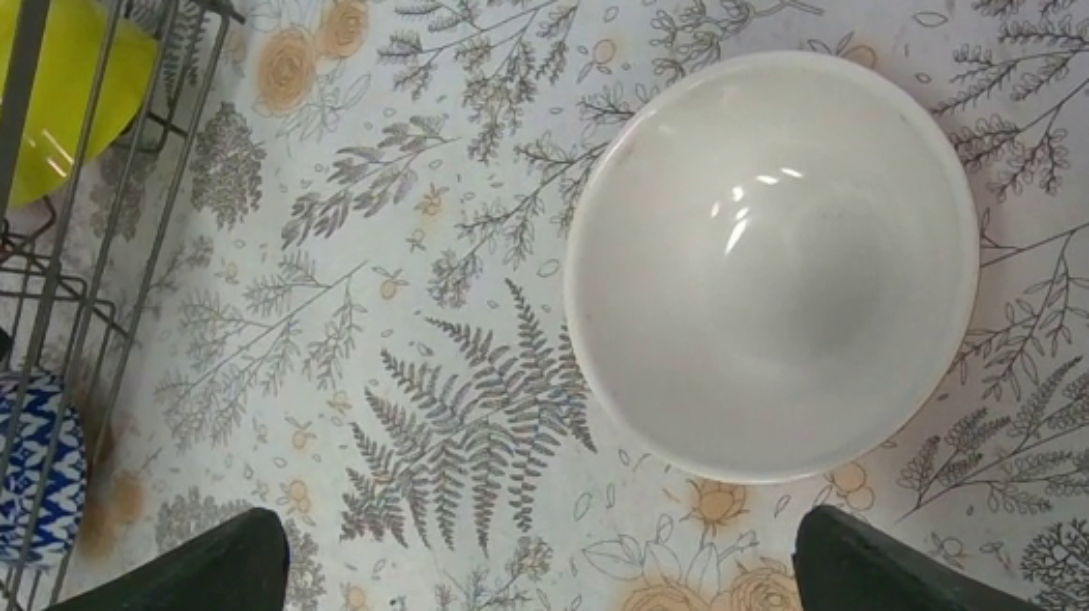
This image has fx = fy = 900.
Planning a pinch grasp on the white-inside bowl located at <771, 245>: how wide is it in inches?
About 4.5 inches.
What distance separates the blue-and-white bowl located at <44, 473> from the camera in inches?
The blue-and-white bowl located at <44, 473> sits about 18.0 inches away.
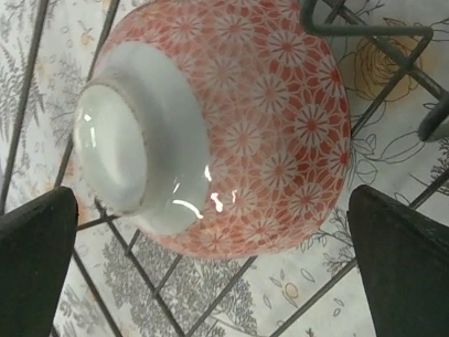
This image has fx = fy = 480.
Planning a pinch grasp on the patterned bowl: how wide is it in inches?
About 3.8 inches.
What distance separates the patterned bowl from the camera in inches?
The patterned bowl sits about 5.7 inches away.
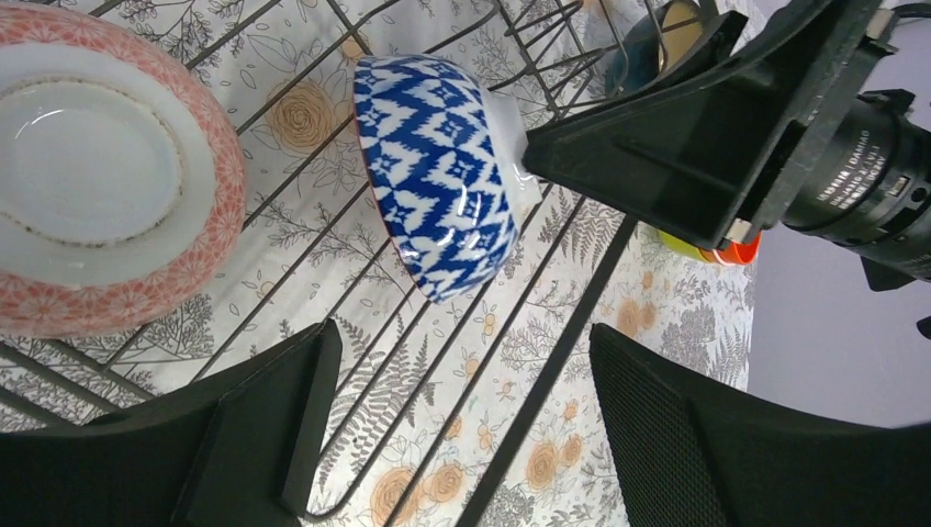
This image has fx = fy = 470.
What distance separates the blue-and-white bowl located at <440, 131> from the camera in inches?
The blue-and-white bowl located at <440, 131> sits about 6.4 inches away.
